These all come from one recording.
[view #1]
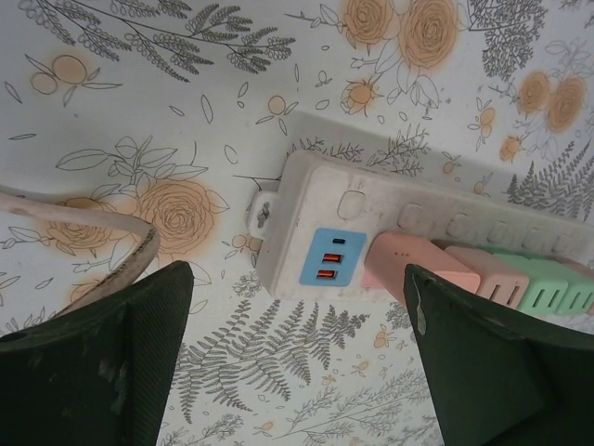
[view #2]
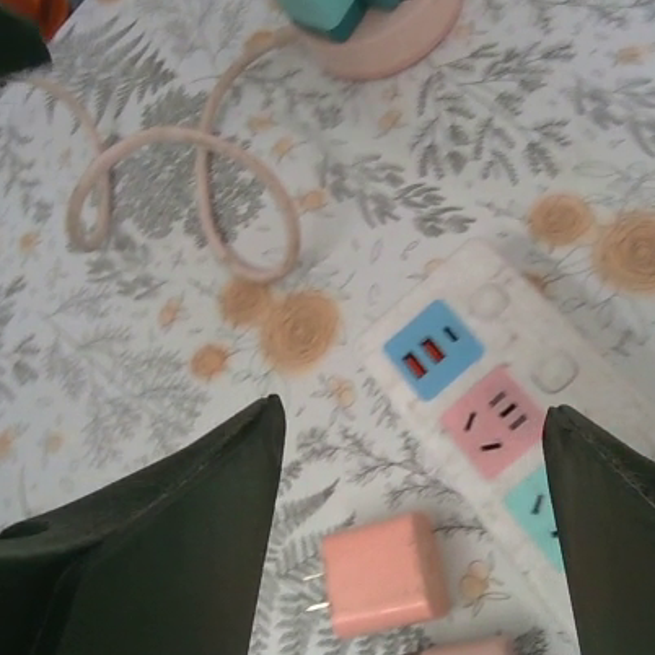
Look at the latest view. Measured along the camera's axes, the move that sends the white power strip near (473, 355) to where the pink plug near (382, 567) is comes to 4 cm left, 8 cm down and 2 cm back.
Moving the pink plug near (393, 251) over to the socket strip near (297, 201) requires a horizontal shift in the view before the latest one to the left.
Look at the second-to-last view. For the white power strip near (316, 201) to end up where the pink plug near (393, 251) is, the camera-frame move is 4 cm right, 3 cm down and 1 cm forward.
